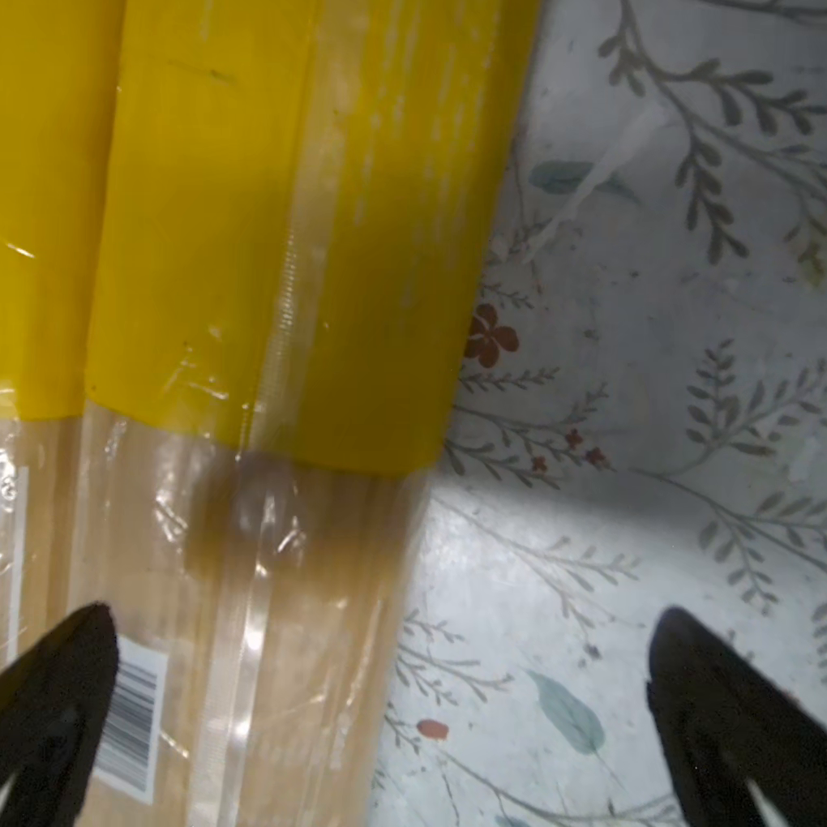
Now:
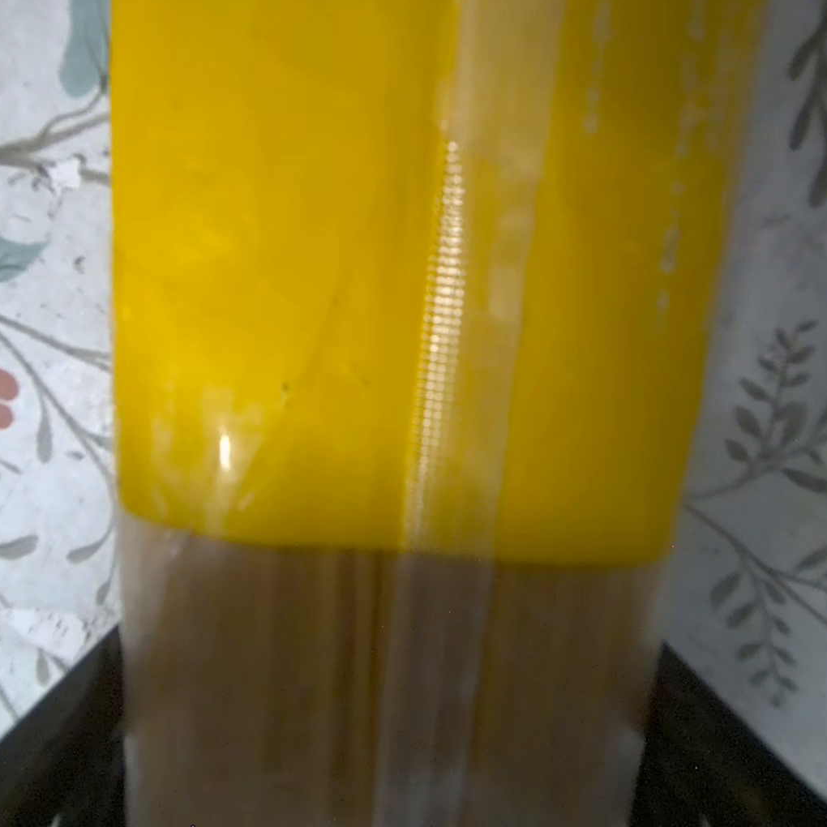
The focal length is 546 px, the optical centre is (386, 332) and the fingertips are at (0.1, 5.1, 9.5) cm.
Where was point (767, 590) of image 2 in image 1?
[739, 531]
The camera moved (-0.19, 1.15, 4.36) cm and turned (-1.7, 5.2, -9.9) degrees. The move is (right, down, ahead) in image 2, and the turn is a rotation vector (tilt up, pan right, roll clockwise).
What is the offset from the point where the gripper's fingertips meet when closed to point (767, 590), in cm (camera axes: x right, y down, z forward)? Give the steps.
Match in image 1: (739, 531)
Lens distortion: small
Corrected for the turn = (739, 531) rotated by (1.7, -5.2, 9.9) degrees = (634, 554)
Disparity in x = 634 - 767 = -133 px
Pixels from centre = 634 - 386 = 248 px
Depth = (focal length · move right - pixels from centre · move ahead) / disparity = (546 · (-0.19) - 248 · 4.36) / (-133) = (-103.74 - 1081.28) / (-133) = -1185.02 / (-133) = 8.9 cm
Right of the camera ≈ 6.2 cm
Down from the camera ≈ 3.9 cm
From the fingertips = (right, down, depth) - fingertips = (6.2, 3.9, 8.9) - (0.1, 5.1, 9.5) = (6.1, -1.2, -0.6) cm
Between the fingers? no
